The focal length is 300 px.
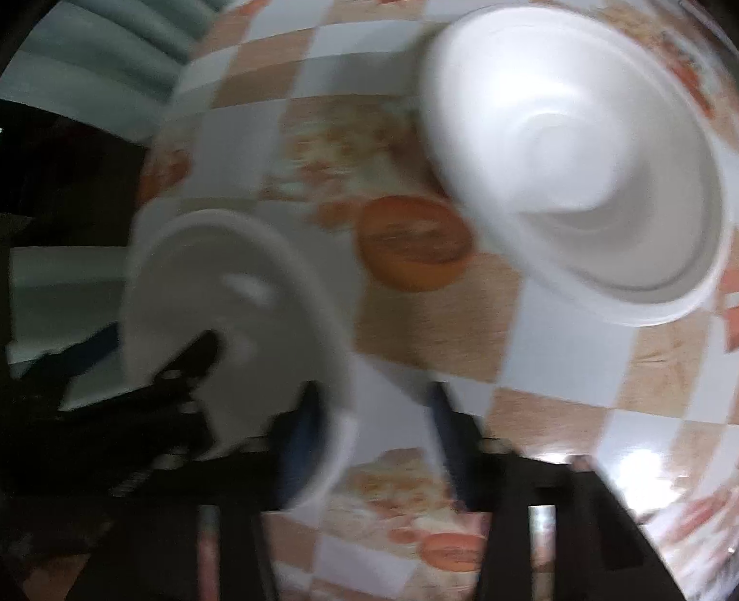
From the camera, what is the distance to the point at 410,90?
0.151m

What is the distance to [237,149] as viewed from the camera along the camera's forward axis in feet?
0.593

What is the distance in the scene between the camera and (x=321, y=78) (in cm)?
16.4

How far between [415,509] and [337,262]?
0.553 ft

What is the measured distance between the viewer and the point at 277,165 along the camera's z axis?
17.4 centimetres

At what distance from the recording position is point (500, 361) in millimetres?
148

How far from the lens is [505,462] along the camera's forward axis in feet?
0.228

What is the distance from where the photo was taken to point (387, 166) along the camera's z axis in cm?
15.7

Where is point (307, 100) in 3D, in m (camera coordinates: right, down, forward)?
(-0.042, -0.136, 0.167)

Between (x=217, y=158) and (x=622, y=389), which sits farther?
(x=217, y=158)

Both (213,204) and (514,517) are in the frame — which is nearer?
(514,517)

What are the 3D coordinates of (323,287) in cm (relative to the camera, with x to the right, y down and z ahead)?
(-2.6, -0.7, 17.0)

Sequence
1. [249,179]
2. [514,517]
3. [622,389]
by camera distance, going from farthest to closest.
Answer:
1. [249,179]
2. [622,389]
3. [514,517]

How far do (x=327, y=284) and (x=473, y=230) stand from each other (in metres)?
0.087

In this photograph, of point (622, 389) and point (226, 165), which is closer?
point (622, 389)

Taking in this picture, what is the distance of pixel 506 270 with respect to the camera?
0.145 metres

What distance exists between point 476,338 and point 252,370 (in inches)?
5.46

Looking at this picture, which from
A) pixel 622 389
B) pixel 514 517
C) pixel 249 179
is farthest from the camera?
pixel 249 179

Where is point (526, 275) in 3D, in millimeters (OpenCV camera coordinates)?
(83, -14, 143)

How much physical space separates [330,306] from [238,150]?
0.133 m

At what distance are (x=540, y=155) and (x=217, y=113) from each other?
9.21 inches

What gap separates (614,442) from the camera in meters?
0.128

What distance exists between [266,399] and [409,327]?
0.103 metres
